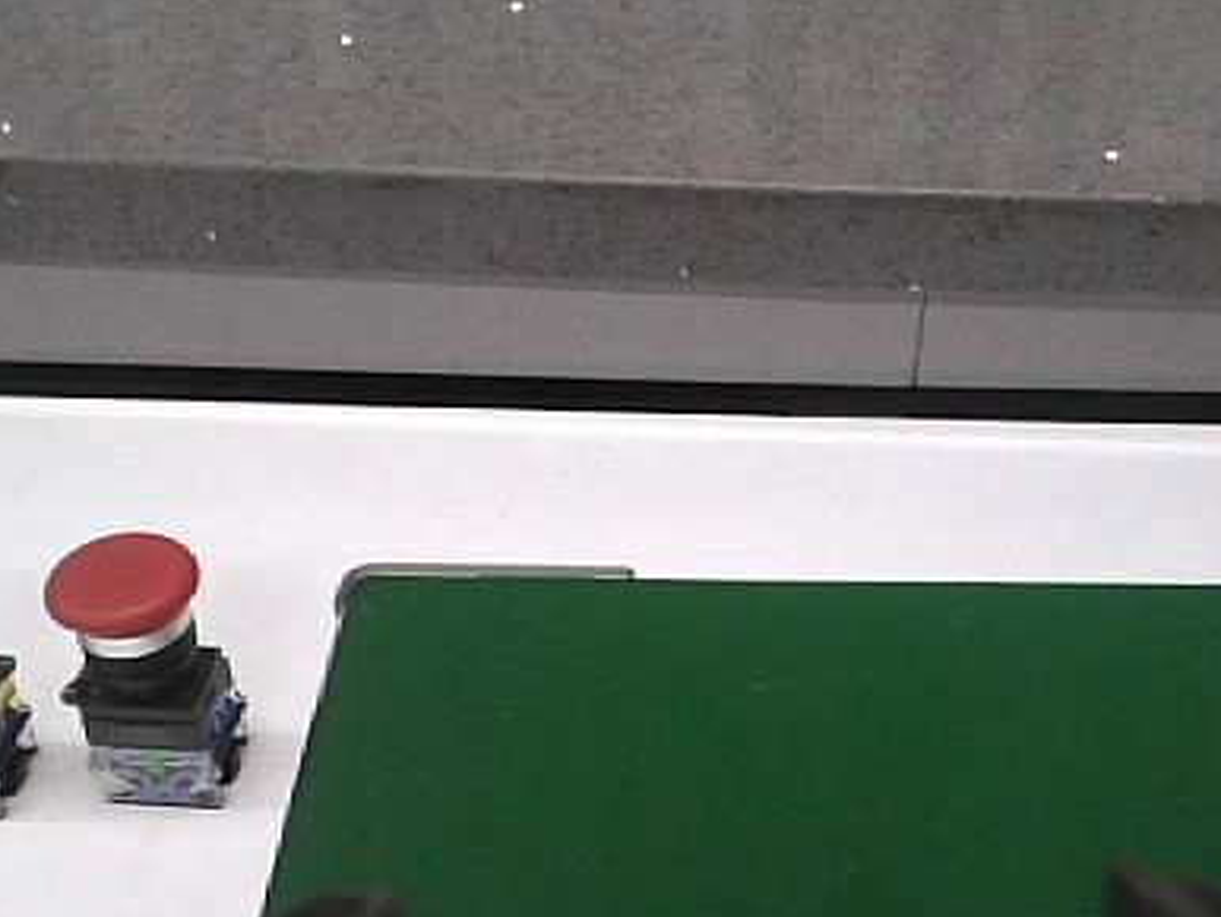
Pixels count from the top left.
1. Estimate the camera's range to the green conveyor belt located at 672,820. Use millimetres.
360 mm
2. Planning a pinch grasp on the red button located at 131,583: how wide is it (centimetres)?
3.7 cm
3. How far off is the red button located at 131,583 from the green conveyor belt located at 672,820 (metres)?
0.160 m
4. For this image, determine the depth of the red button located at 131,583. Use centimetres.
40.5 cm
